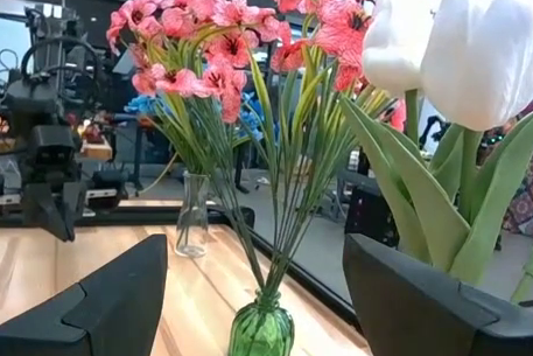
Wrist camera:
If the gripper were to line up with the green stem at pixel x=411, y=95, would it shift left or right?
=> right
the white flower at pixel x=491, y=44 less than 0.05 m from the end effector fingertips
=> no
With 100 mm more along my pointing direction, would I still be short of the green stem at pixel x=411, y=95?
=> no
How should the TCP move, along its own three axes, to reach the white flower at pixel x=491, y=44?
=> 6.2 cm to the right; 5.6 cm up; 1.5 cm forward
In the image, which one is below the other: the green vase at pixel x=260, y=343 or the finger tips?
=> the green vase at pixel x=260, y=343
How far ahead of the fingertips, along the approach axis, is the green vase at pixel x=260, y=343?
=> roughly 20.1 cm
